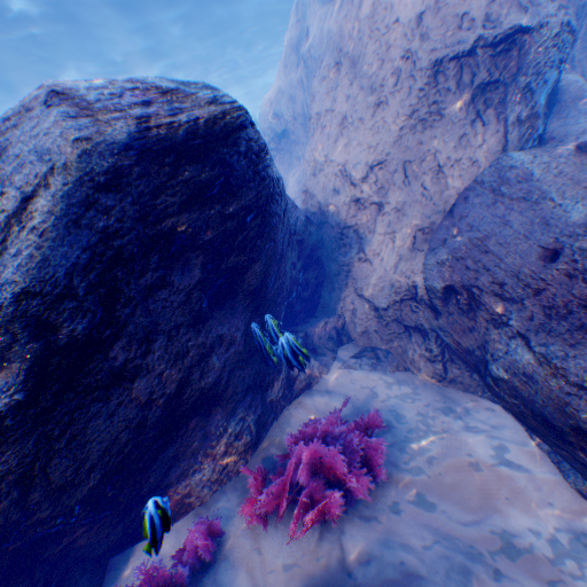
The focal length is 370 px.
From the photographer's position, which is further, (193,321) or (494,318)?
(494,318)

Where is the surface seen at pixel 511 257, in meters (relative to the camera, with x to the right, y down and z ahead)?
(2.26, -0.37, 3.97)

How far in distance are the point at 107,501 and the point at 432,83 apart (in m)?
6.41

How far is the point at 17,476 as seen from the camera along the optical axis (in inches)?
94.8

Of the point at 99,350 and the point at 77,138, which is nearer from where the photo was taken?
the point at 77,138

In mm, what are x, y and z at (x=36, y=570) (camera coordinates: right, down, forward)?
(-2351, 2528, 3153)

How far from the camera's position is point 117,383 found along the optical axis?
2.95 m

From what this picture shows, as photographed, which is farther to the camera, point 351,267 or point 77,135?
point 351,267

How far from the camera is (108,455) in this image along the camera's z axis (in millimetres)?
2992

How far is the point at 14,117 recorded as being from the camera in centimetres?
276

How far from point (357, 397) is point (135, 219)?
142 inches

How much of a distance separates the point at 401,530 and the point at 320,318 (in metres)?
3.64

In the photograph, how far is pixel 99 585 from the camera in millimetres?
3592

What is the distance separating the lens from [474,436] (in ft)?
14.7

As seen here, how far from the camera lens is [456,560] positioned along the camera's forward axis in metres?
3.11

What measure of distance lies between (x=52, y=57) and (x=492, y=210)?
64.3 ft

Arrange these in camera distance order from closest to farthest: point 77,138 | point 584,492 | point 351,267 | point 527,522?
point 77,138 < point 527,522 < point 584,492 < point 351,267

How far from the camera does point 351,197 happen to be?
609 centimetres

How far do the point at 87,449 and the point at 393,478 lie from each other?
2.96 m

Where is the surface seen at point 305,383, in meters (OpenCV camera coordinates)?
(0.16, 1.29, 5.20)

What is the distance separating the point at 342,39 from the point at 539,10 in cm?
288

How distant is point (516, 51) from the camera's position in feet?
16.6

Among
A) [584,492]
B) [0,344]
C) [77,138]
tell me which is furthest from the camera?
[584,492]
